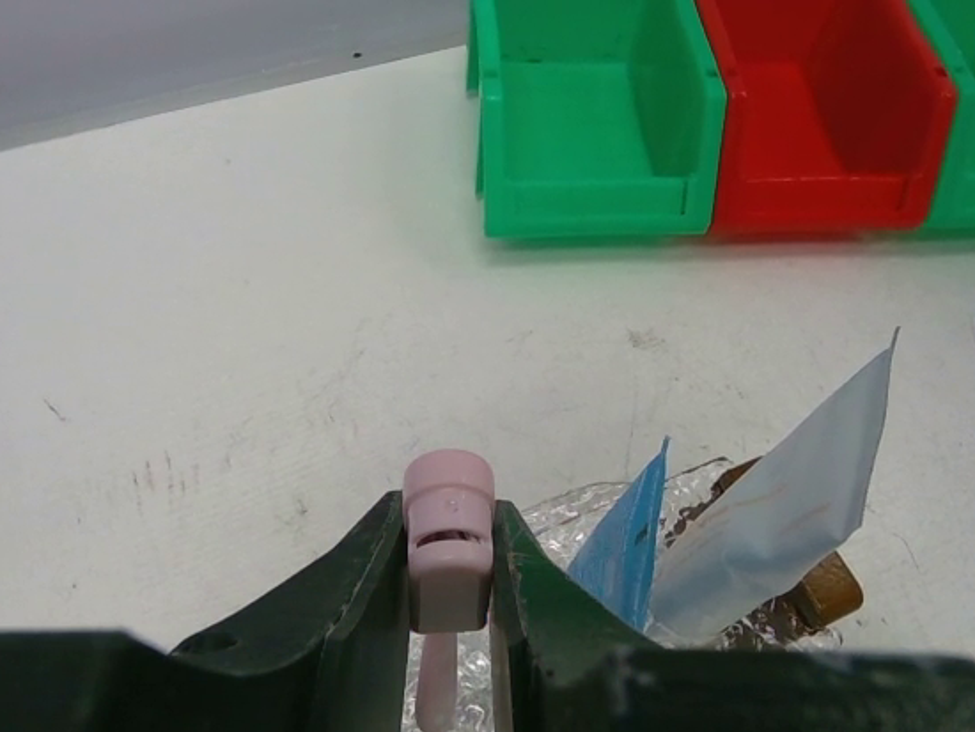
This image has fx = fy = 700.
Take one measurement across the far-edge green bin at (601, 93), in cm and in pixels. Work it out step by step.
True size: about 12.0 cm
Edge pixels: (481, 119), (722, 119)
Size in the image = 722 - 481 = 241 px
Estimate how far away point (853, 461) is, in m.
0.134
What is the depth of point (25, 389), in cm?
33.8
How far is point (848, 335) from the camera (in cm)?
37.4
